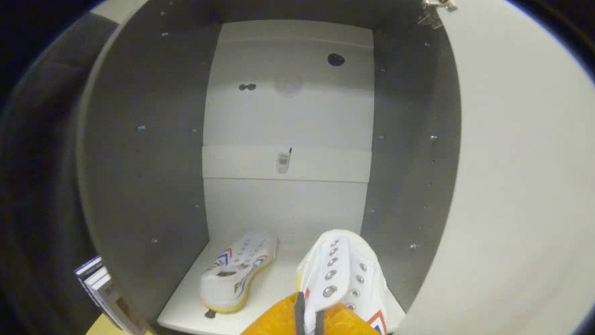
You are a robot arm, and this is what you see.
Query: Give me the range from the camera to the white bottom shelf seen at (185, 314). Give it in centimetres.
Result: 19.7cm
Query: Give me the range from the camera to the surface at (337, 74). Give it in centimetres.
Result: 42.4cm
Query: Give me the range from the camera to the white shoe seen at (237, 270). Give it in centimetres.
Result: 25.7cm
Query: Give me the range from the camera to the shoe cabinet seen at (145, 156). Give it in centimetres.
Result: 22.6cm
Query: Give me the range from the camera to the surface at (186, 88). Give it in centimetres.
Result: 32.1cm
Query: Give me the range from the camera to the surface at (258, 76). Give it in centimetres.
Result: 41.7cm
